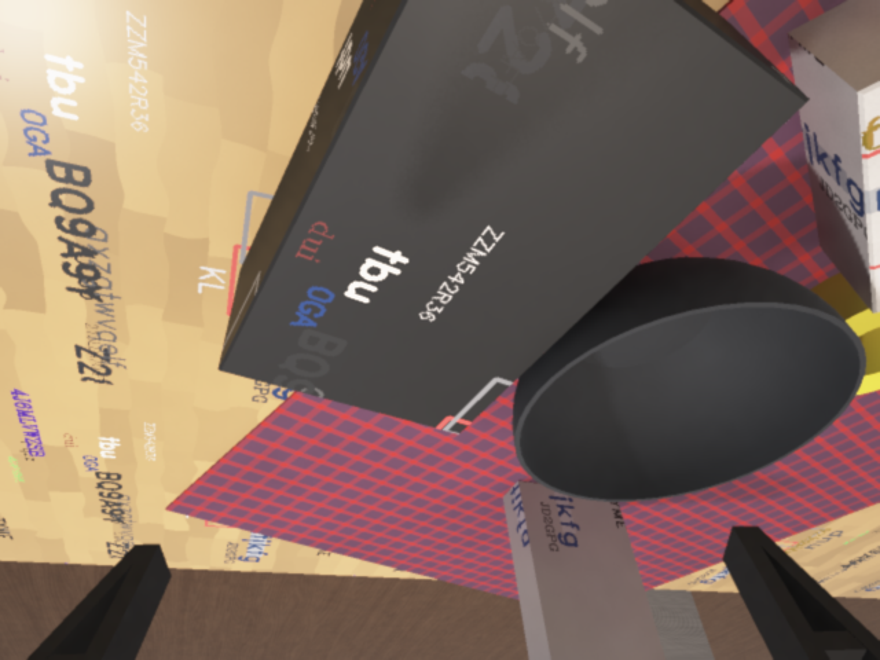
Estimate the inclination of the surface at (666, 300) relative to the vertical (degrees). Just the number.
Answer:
6
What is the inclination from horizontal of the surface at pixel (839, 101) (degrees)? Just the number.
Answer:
90
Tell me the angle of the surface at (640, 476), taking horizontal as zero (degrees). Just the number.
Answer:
80
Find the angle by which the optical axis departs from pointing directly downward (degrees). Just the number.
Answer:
48
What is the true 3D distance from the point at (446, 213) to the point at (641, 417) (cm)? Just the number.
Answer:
15.6
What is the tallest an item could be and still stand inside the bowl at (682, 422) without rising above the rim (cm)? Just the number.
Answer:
4.6
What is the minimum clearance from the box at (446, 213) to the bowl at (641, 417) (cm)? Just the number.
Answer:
0.4
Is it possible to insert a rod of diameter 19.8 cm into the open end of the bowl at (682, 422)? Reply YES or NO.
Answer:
NO
